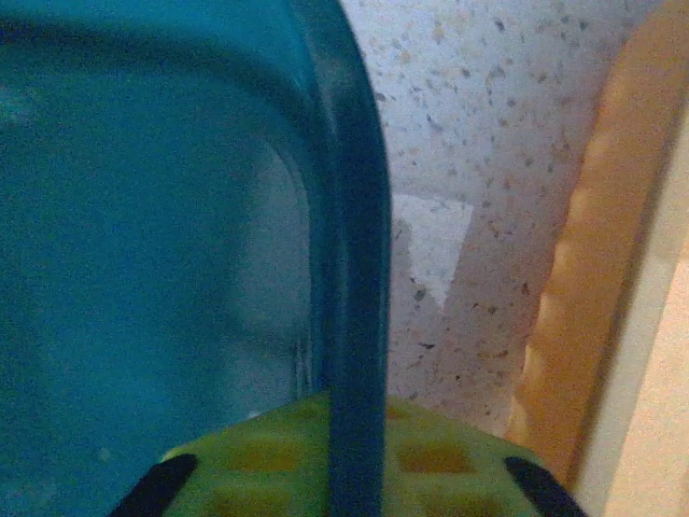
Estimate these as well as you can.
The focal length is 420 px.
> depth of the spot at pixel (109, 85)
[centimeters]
13.1 cm
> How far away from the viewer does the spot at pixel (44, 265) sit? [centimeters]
13.4 cm
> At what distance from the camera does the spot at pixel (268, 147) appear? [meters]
0.129 m
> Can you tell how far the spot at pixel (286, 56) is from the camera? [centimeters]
12.2 cm
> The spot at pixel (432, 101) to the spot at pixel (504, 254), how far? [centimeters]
5.4 cm
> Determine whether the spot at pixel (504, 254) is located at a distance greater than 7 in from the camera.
No
